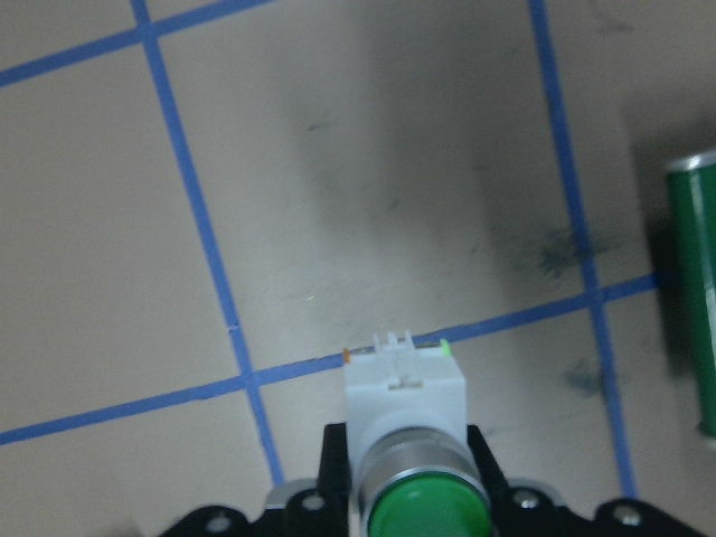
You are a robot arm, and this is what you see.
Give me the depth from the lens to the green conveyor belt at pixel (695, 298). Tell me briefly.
28.0 centimetres.

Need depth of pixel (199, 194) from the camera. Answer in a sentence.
The depth is 35.0 centimetres.

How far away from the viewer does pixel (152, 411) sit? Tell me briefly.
37.6 centimetres from the camera.

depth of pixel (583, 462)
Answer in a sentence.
The camera is 36.5 centimetres from pixel (583, 462).

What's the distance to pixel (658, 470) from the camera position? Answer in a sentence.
It's roughly 36.3 centimetres from the lens.

